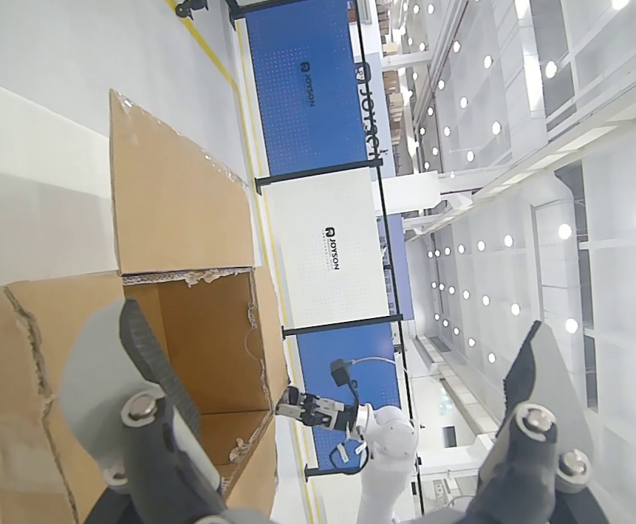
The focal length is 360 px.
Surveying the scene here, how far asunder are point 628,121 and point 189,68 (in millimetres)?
4371

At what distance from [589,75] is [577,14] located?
715 millimetres

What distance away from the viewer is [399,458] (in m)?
0.649

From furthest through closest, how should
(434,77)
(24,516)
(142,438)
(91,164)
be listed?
(434,77)
(91,164)
(24,516)
(142,438)

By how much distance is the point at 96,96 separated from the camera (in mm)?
1487

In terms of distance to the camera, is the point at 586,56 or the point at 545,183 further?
the point at 545,183

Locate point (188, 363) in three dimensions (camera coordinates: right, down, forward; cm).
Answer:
(-20.3, 15.9, 55.5)

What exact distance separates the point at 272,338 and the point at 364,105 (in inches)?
122.66

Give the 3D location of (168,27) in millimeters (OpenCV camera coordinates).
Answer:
(-854, -1335, 2198)

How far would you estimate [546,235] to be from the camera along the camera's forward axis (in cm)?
489.4

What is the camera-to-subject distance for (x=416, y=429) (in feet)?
2.203

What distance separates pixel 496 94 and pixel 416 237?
2768 mm

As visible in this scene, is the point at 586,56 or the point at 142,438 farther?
the point at 586,56

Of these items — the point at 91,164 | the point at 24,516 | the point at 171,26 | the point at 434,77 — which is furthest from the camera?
the point at 434,77

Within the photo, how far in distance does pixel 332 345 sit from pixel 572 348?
137.77 inches

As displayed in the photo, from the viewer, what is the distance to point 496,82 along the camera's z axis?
5.449m

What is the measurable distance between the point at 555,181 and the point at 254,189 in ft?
13.420

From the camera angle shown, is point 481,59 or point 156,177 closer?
point 156,177

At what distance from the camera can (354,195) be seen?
10.590 ft

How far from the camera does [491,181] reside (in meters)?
5.199

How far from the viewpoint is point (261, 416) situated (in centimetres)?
51.8

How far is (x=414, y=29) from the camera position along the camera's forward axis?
20.926ft

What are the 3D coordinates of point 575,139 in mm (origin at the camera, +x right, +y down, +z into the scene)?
(2925, -1424, 3906)
